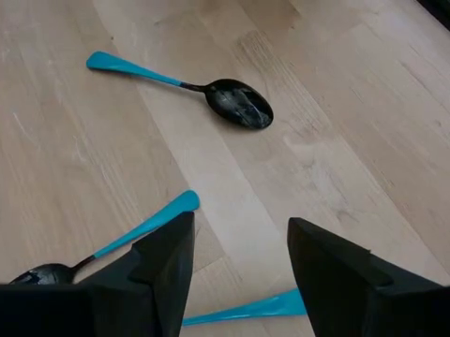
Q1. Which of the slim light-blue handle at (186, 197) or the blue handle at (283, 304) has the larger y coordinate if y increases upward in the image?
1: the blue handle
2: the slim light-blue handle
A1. 2: the slim light-blue handle

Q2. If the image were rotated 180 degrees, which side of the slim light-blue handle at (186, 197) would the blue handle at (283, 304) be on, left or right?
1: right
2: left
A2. 2: left

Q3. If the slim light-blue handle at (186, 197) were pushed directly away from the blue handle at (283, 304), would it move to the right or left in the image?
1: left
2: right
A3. 1: left

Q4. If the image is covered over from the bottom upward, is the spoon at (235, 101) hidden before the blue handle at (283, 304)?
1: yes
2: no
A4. 2: no

